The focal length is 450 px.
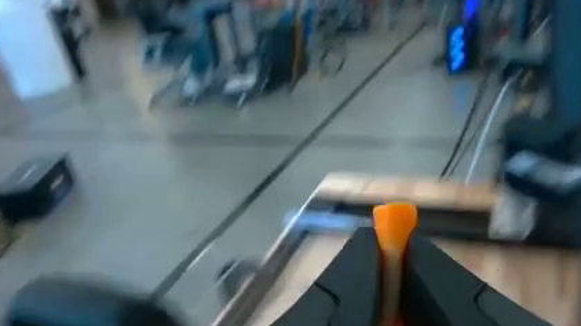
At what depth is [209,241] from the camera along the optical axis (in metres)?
2.303

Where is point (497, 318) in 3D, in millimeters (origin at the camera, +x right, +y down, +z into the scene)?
(30, 22, 60)

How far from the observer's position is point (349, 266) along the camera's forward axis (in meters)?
0.082

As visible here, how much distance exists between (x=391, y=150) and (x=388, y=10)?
3428 millimetres

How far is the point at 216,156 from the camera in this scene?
3.311 m

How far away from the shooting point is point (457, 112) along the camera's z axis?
10.690 ft

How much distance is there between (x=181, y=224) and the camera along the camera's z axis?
8.239 ft

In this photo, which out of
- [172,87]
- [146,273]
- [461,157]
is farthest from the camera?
[172,87]

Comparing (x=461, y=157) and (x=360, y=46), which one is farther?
(x=360, y=46)

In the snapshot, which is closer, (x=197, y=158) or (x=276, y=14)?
(x=197, y=158)

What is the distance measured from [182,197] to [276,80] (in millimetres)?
2179

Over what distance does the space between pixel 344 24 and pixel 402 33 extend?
755mm

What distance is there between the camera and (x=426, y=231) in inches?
25.06

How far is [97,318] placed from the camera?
0.826ft

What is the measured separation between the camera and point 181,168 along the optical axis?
3.211 metres

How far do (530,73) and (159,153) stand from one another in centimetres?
298.3

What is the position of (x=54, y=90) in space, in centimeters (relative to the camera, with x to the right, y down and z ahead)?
(-277.5, -86.3, 566.3)

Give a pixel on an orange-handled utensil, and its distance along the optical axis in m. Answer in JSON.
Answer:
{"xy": [393, 224], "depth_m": 0.097}
